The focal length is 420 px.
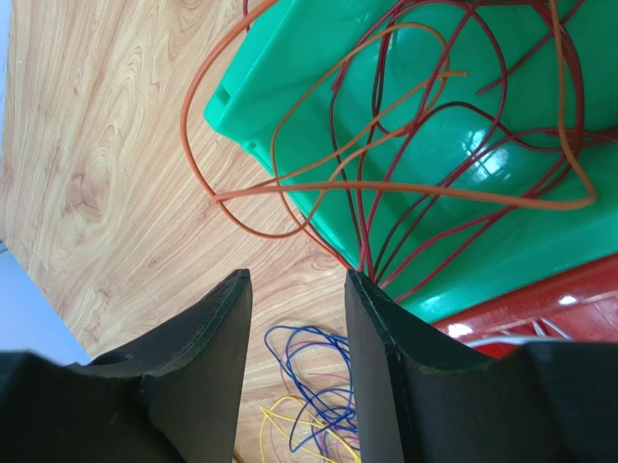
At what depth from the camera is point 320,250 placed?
28.4 cm

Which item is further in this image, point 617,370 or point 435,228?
point 435,228

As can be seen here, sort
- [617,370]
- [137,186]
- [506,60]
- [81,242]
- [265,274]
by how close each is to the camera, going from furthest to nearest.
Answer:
[81,242] → [137,186] → [265,274] → [506,60] → [617,370]

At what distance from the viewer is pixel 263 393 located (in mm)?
430

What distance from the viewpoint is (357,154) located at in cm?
21.4

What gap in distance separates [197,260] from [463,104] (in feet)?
0.907

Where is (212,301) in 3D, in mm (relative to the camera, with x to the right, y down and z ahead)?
(-26, 18, 109)

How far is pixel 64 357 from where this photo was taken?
0.802 m

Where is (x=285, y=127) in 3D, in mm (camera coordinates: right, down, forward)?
(-12, -52, 208)

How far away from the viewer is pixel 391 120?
0.683 feet

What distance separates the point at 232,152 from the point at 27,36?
25.8cm

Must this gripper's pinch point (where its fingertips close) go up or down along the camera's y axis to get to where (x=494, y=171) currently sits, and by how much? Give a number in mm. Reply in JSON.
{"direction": "up", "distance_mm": 44}

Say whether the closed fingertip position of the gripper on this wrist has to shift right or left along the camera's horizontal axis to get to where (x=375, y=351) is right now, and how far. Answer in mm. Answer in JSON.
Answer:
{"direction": "right", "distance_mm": 18}

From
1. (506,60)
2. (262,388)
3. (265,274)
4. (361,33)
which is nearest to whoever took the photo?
(506,60)

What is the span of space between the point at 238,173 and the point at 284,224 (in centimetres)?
5.0

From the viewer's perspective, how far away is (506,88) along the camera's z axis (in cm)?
17.2

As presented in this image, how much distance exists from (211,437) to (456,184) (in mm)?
165

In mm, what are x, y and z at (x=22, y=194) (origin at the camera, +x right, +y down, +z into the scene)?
(-416, -54, 585)

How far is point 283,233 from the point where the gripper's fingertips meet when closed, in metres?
0.149

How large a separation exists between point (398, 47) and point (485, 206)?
0.084 metres

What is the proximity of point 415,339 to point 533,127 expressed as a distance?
0.133m

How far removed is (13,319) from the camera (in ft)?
2.545

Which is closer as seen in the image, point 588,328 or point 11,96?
point 588,328

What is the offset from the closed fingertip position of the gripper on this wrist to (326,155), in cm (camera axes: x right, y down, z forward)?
(1.4, -5.7, 7.2)

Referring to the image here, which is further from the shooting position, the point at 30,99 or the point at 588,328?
the point at 30,99

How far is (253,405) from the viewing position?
458 mm

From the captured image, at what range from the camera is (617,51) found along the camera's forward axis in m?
0.147
